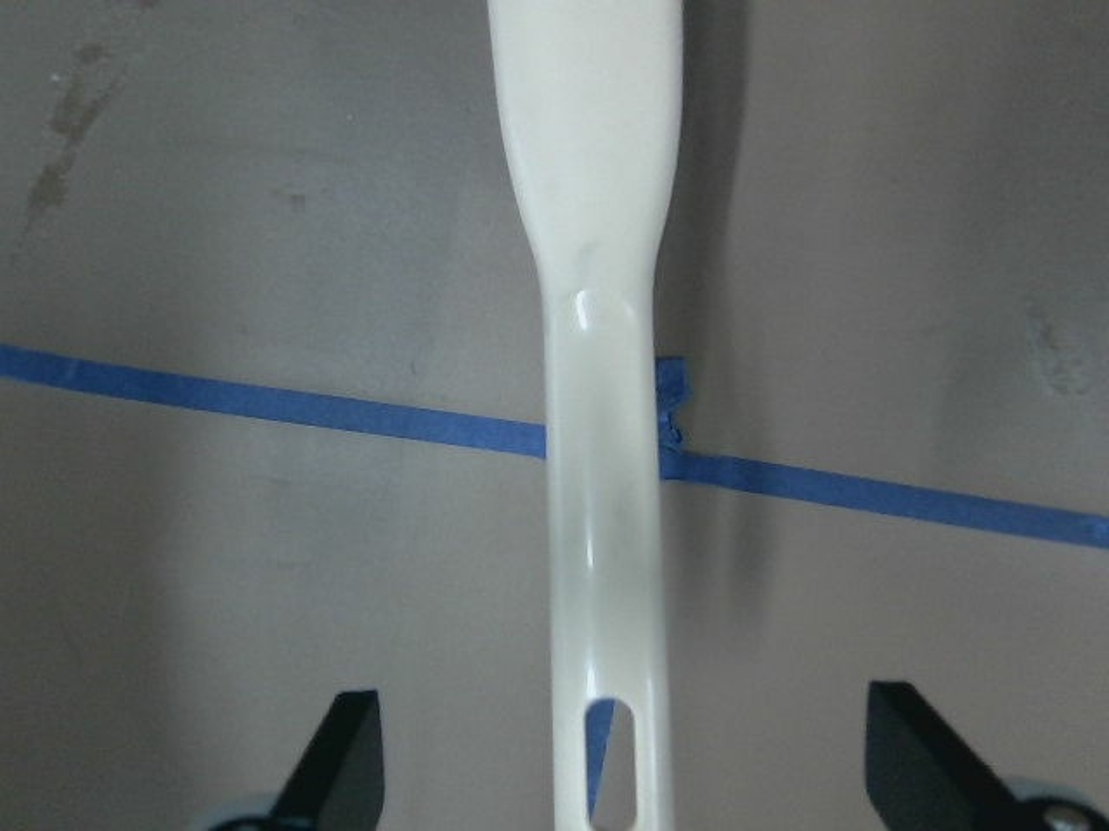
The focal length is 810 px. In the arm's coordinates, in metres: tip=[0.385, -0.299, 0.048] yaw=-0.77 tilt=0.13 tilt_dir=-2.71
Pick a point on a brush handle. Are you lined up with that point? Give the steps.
Brush handle: pixel (586, 68)
Going straight down, the gripper lands at: (612, 583)
Gap right in the picture ≈ -0.004 m
Gap up in the picture ≈ 0.128 m
Picture right, in the arm's axes = (cos(yaw), sin(yaw)) = (cos(-0.77), sin(-0.77)) = (0.718, -0.696)
Picture up, in the arm's axes = (-sin(yaw), cos(yaw)) = (0.696, 0.718)
Move = gap right × picture right + gap up × picture up = -0.004 × (0.718, -0.696) + 0.128 × (0.696, 0.718) = (0.086, 0.095) m
Target = tip + move = (0.385, -0.299) + (0.086, 0.095) = (0.471, -0.204) m
Distance to move = √(0.086² + 0.095²) = 0.128 m
Lined up (within 0.02 m)? 0.128 ≥ 0.02, so no
